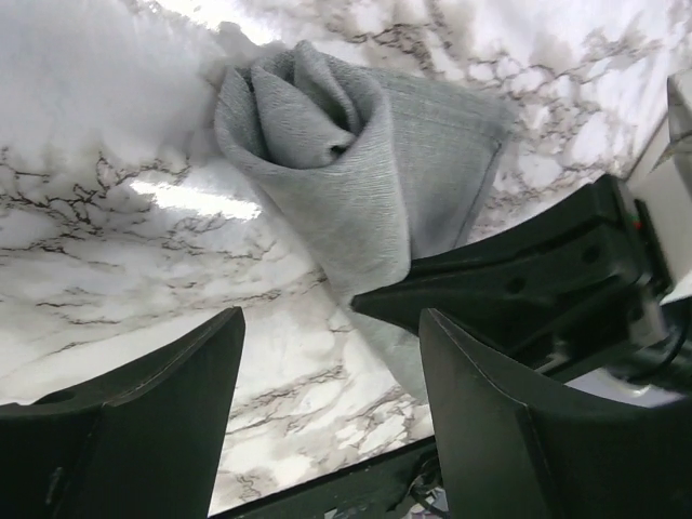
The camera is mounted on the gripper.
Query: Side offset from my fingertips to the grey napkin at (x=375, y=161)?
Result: Right by 1.6 centimeters
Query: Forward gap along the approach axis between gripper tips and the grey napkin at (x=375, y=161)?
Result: Roughly 5.0 centimeters
